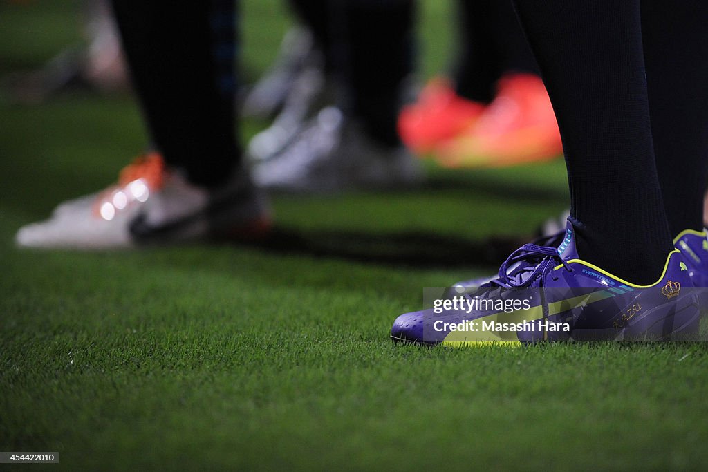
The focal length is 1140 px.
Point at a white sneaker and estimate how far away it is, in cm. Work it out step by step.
Location: (151, 212)
Endpoints: (17, 233), (265, 202)
Span in the image = √((265 - 17)² + (233 - 202)²) = 250 px
Physical span ≈ 26.4 cm
Distance from the camera = focal length · physical span / span in the image = 1140 · 26.4 / 250 = 120.4 cm
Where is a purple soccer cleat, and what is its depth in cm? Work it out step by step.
Location: (559, 304)
Endpoints: (395, 321), (697, 294)
Span in the image = √((697 - 395)² + (321 - 294)²) = 303 px
Physical span ≈ 22.9 cm
Distance from the camera = focal length · physical span / span in the image = 1140 · 22.9 / 303 = 86.2 cm
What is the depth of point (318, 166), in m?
1.54
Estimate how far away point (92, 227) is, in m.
1.19
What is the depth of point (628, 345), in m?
0.86
